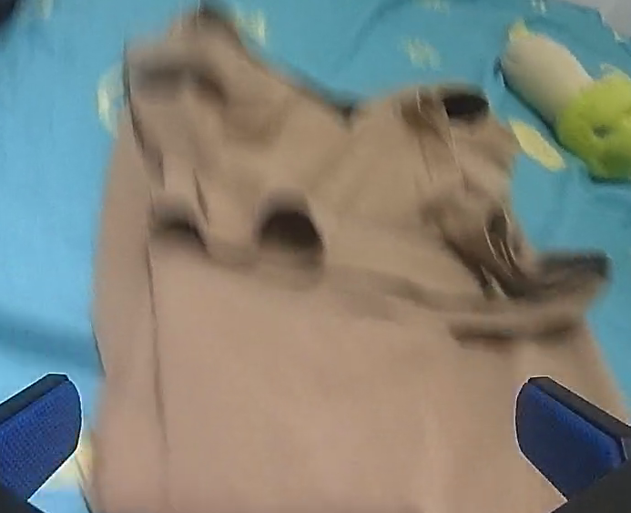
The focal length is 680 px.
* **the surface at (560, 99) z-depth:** 0.674 m.
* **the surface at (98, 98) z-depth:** 0.434 m.
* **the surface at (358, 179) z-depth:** 0.416 m.
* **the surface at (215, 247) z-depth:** 0.327 m.
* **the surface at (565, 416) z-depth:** 0.116 m.
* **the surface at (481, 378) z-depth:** 0.325 m.
